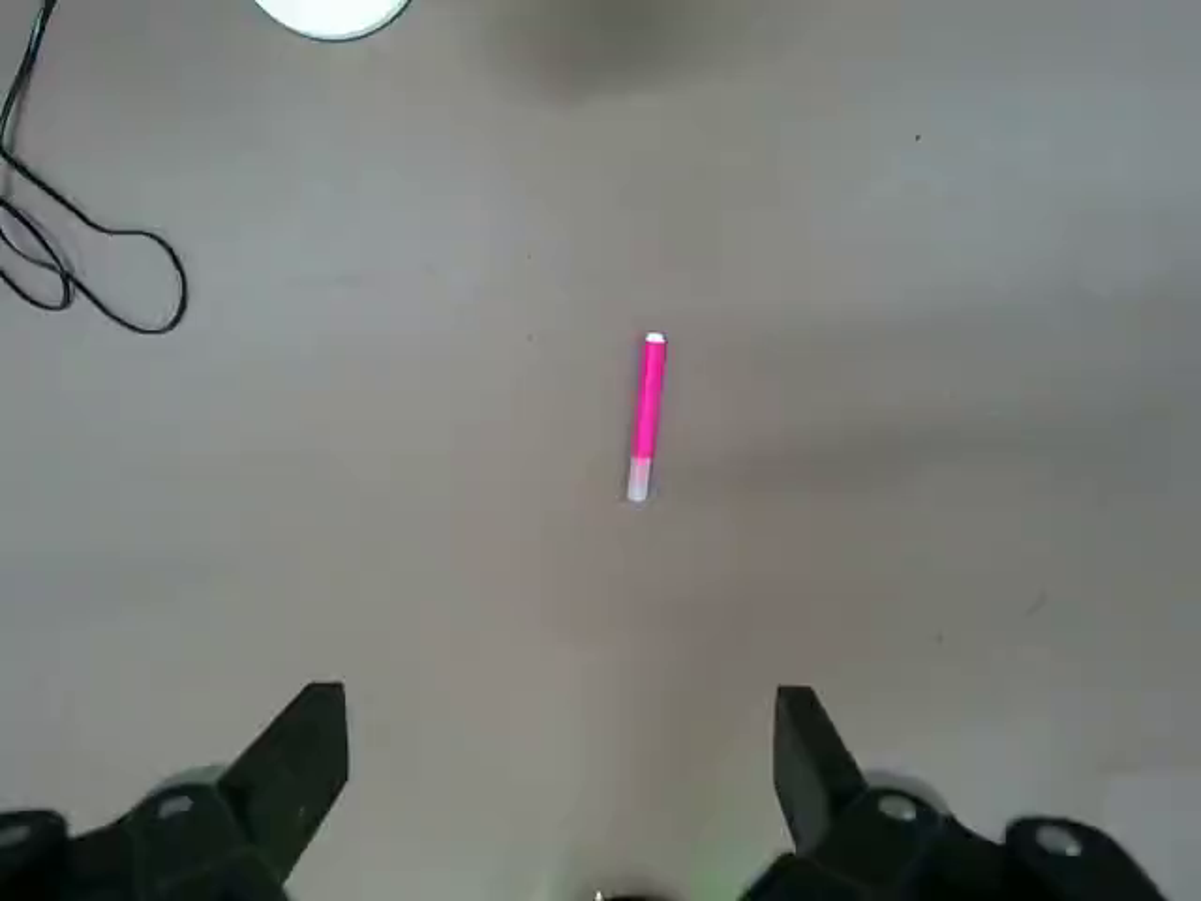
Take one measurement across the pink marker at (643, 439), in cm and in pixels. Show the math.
True size ≈ 13.2 cm
Edge pixels: (636, 502), (657, 333)
Apparent size = √((657 - 636)² + (502 - 333)²) = 170 px
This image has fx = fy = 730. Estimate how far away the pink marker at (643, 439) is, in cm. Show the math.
Distance from the camera = focal length · true size / apparent size = 730 · 13.2 / 170 = 56.7 cm
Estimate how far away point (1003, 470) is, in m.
0.59
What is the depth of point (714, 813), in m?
0.66
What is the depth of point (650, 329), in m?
0.56
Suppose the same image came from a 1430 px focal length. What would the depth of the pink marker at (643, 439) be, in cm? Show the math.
Distance from the camera = focal length · true size / apparent size = 1430 · 13.2 / 170 = 111.0 cm
